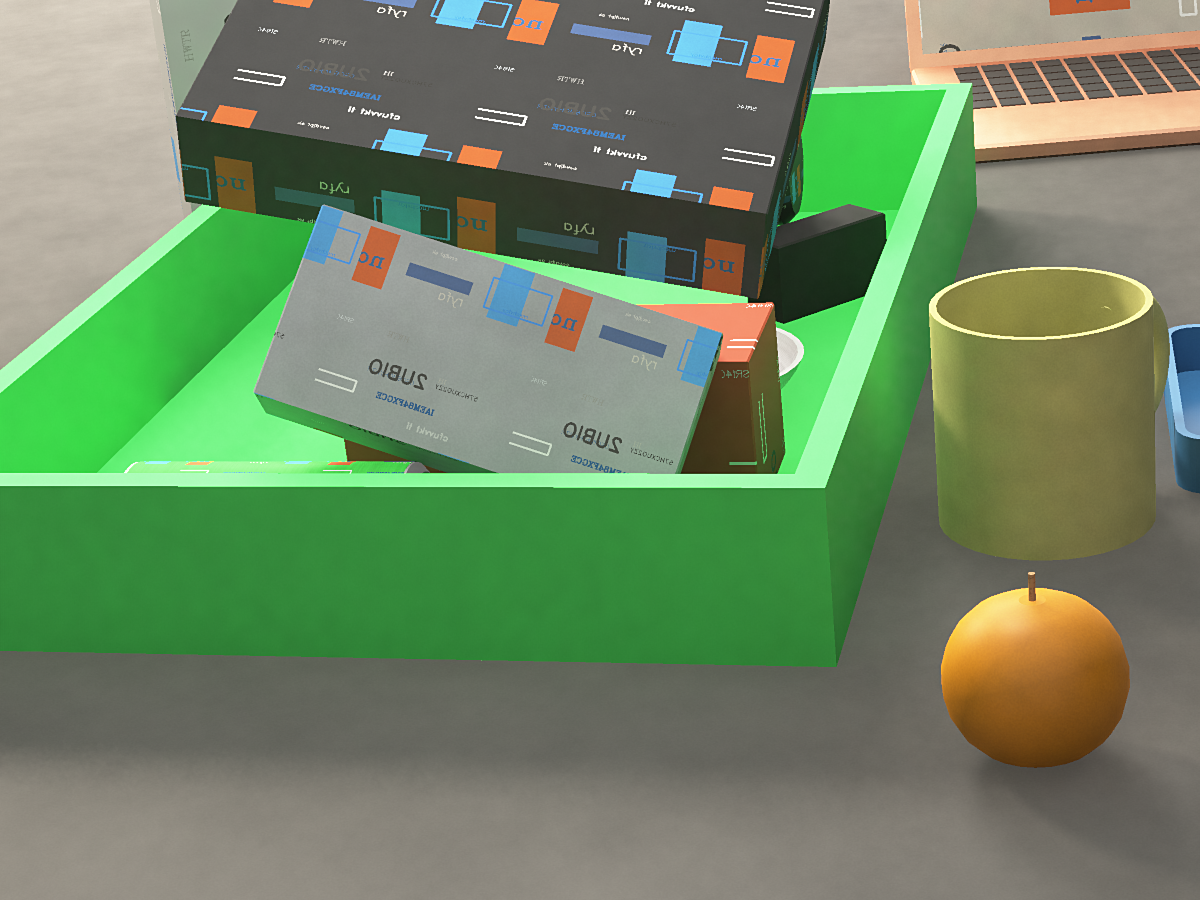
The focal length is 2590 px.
From the camera's viewpoint, is the mug at pixel 1046,410 closer in than the block at pixel 822,261? True or false?
Answer:
True.
Tell me how far into the scene the box at pixel 479,360 sits, measured from the camera. In millimetres, please.
Answer:
About 1067 mm.
How far back from the lens is the spot at 744,637? In millimetres, please.
Answer:
About 1000 mm.
How much distance separates the camera from the spot at 450,642? In millimetres, please.
Answer:
About 1030 mm.
Is the spot at 417,202 nearer to the camera than the spot at 13,564, or the other way round?
Answer:
The spot at 13,564.
The spot at 592,422 — depth? In millimetres, please.
Answer:
About 1062 mm.
